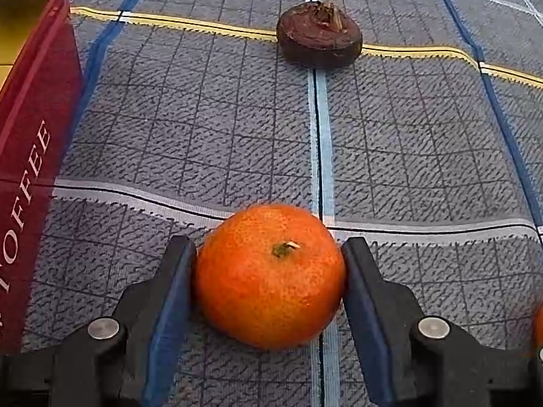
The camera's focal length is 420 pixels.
Input: With only the camera's flash lighting them and equally reflective surfaces, which should I tell someone will look dimmer, the dark brown fruit at pixel x=317, y=35 or the orange at pixel x=268, y=269?
Output: the dark brown fruit
Input: If a cord tied at the lens exactly reached the orange at pixel x=268, y=269, would it be too short for the dark brown fruit at pixel x=317, y=35?
Output: yes
